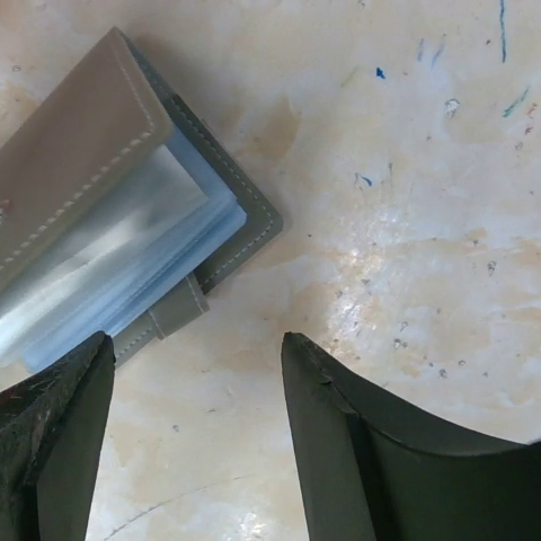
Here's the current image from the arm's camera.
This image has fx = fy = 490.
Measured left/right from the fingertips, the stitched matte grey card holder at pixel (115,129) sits 19 mm to the left.
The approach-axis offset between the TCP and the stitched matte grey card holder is 21 mm.
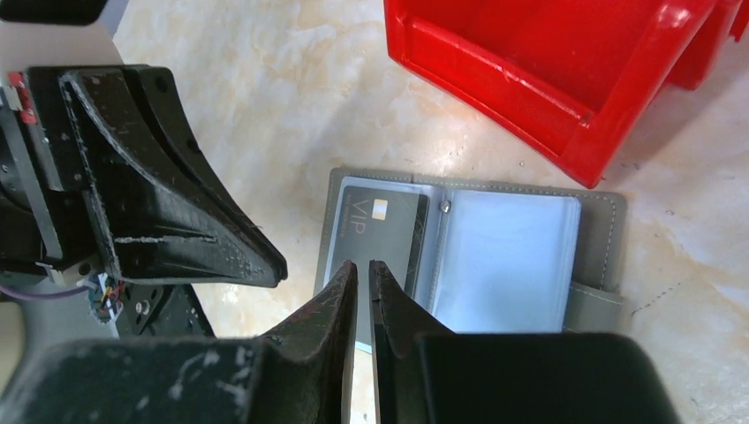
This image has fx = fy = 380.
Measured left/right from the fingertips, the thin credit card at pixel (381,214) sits 8 mm to the right.
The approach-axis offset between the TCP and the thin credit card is 55 mm.
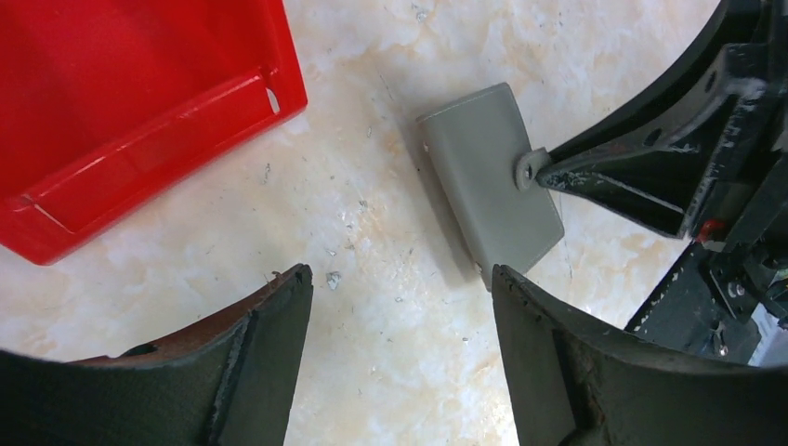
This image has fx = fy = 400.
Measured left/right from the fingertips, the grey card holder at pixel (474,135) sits 41 mm to the right.
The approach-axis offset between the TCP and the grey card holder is 99 mm.
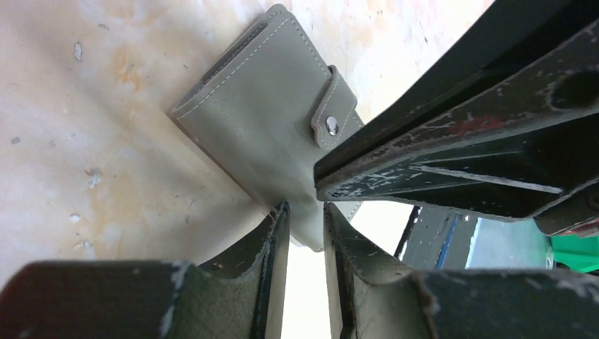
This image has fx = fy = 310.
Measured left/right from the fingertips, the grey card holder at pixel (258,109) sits 20 mm to the left.
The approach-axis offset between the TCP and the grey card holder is 25 mm.
